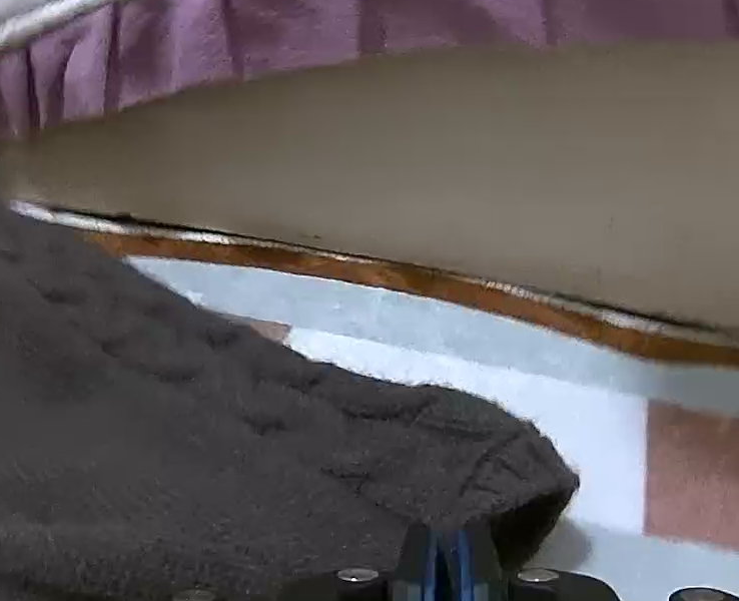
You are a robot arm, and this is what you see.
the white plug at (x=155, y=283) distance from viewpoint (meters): not in frame
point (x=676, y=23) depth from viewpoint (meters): 0.220
